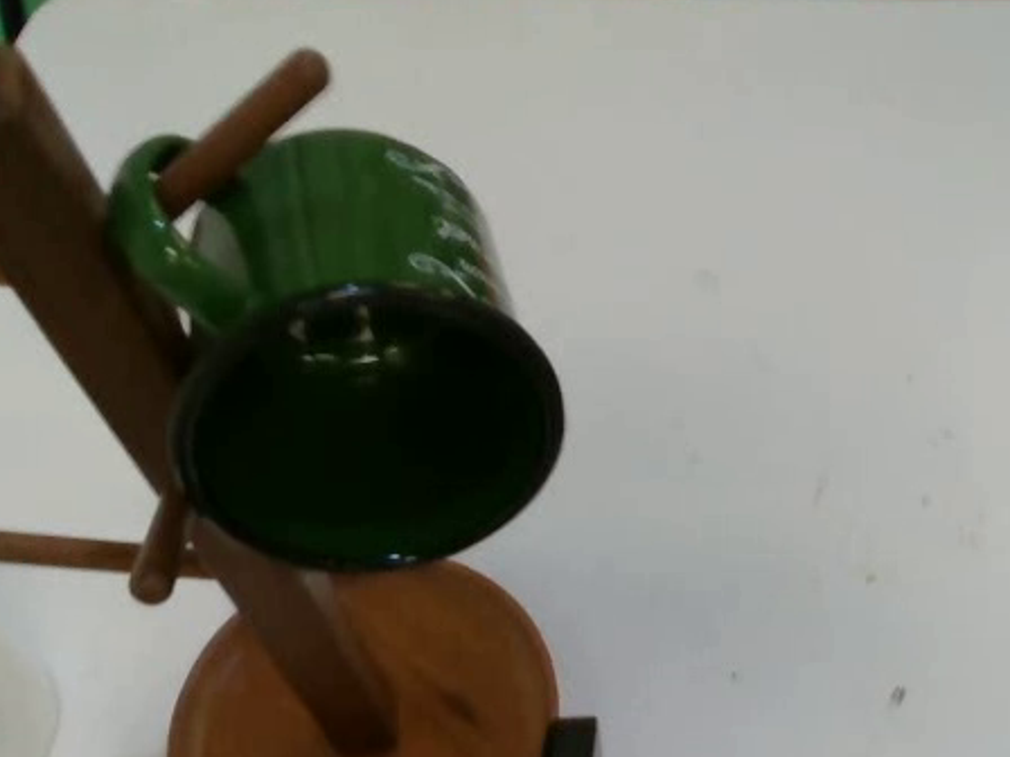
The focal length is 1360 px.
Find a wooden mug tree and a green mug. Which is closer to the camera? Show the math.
Wooden mug tree: at (361, 719), depth ≈ 49.5 cm
Green mug: at (370, 415), depth ≈ 37.9 cm
Compare the depths: 37.9 < 49.5
Closer to the camera: green mug
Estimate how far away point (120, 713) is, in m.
0.55
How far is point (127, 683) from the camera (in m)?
0.56
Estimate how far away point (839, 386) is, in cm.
59.5
